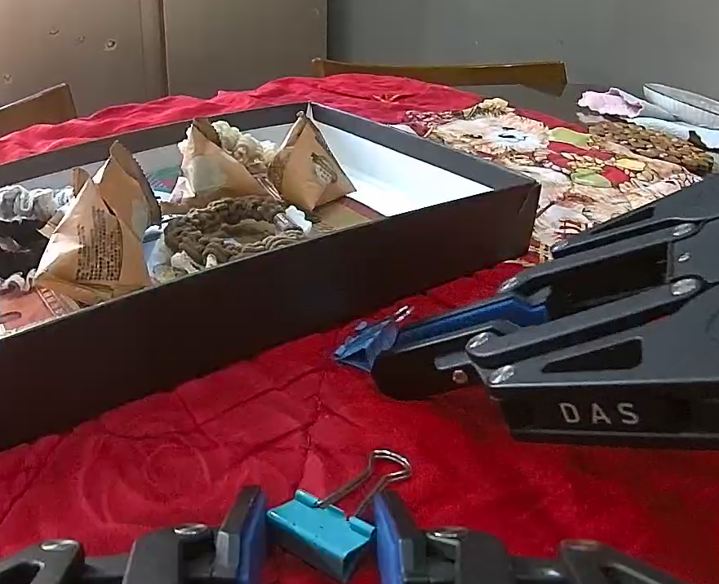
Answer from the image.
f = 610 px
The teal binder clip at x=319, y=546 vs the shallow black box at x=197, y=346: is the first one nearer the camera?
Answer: yep
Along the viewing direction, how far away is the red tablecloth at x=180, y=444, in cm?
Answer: approximately 18.5 cm
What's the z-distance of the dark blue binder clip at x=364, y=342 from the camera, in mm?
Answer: approximately 226 mm
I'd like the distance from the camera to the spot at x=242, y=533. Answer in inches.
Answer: approximately 4.3 in
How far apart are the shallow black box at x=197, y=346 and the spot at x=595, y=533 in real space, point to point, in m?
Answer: approximately 0.146 m
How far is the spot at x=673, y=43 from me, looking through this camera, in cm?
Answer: approximately 89.5 cm
